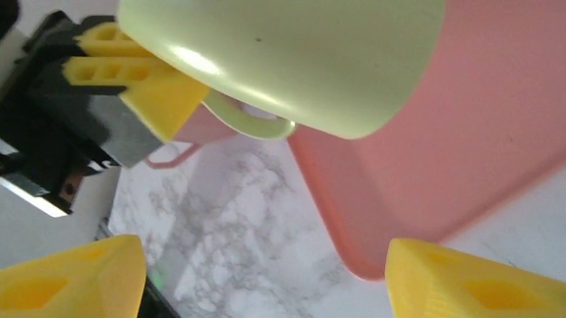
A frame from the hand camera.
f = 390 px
### In a straight line, how far is the handle at (259,128) from the fingertips?
[A] 12 cm
[B] 6 cm
[C] 24 cm
A

### Across and up/down, how far is the mug at (290,9) from where the TCP is pointing?
[A] 1 cm right and 5 cm down
[B] 1 cm right and 5 cm up
B

### What is the depth gap between the gripper fingertips and the mug at (290,9), along the approach direction only?
[A] 5 cm
[B] 3 cm
A

